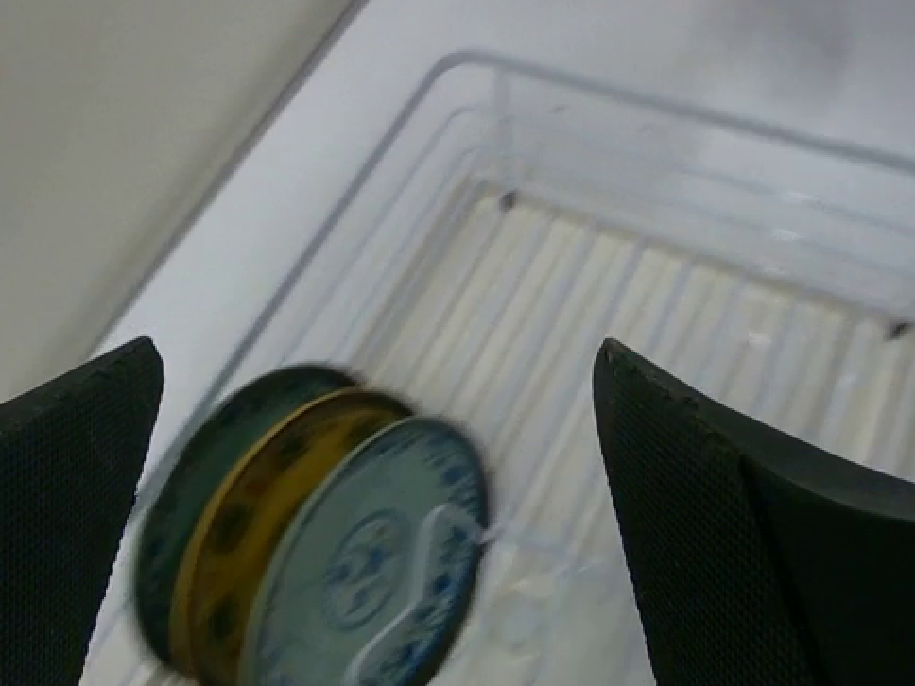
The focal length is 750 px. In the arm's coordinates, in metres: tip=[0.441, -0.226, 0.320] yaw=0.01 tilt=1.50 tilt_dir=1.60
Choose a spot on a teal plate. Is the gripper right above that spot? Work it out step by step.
Teal plate: pixel (339, 581)
Spot straight below the gripper: (509, 618)
Error right in the picture: about -0.056 m
Error up in the picture: about -0.004 m
Picture right, in the arm's axes = (cos(yaw), sin(yaw)) = (cos(0.01), sin(0.01)) = (1.000, 0.010)
Picture up, in the arm's axes = (-sin(yaw), cos(yaw)) = (-0.010, 1.000)
Move = error right * picture right + error up * picture up = -0.056 * (1.000, 0.010) + (-0.004) * (-0.010, 1.000) = (-0.056, -0.005) m
New position = tip + move = (0.441, -0.226) + (-0.056, -0.005) = (0.385, -0.231) m
Distance to move = sqrt((-0.056)^2 + (-0.005)^2) = 0.056 m
Lined up (within 0.02 m)? 0.056 >= 0.02, so no
